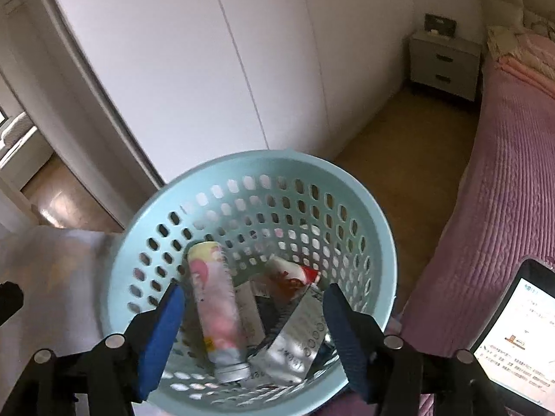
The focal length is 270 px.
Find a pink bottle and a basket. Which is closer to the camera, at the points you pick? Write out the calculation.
Pink bottle: pixel (217, 316), depth ≈ 27.9 cm
Basket: pixel (377, 221), depth ≈ 19.3 cm
Comparison: 19.3 < 27.9
Closer: basket
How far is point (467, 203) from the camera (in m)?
0.391
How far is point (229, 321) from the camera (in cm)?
27.9
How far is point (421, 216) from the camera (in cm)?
92.1
